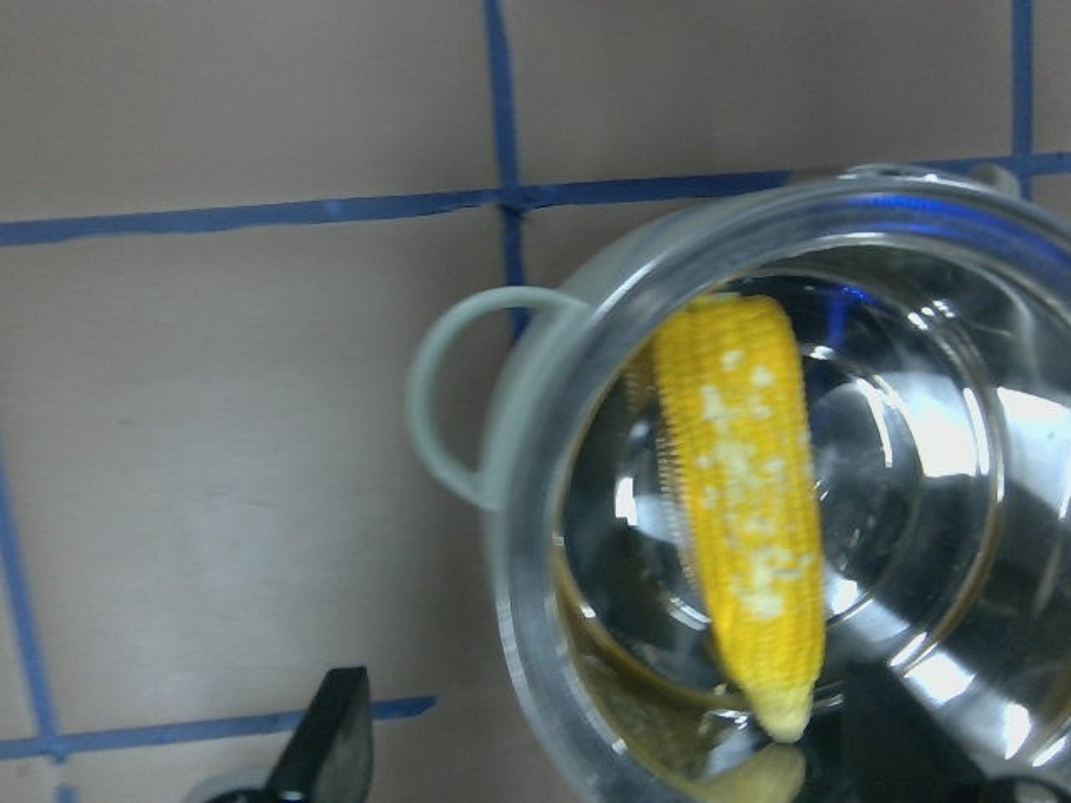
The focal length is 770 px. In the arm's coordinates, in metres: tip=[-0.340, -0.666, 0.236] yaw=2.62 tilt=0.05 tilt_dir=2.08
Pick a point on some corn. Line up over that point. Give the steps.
Corn: at (727, 355)
Where the gripper would land: (546, 458)
Error right in the picture: about 0.067 m
Error up in the picture: about 0.057 m
Picture right, in the arm's axes = (cos(yaw), sin(yaw)) = (cos(2.62), sin(2.62)) = (-0.867, 0.498)
Picture up, in the arm's axes = (-sin(yaw), cos(yaw)) = (-0.498, -0.867)
Move = error right * picture right + error up * picture up = 0.067 * (-0.867, 0.498) + 0.057 * (-0.498, -0.867) = (-0.086, -0.016) m
New position = tip + move = (-0.340, -0.666) + (-0.086, -0.016) = (-0.426, -0.682) m
Length of the move = sqrt((-0.086)^2 + (-0.016)^2) = 0.087 m
Lined up already (within 0.02 m)? 0.087 >= 0.02, so no
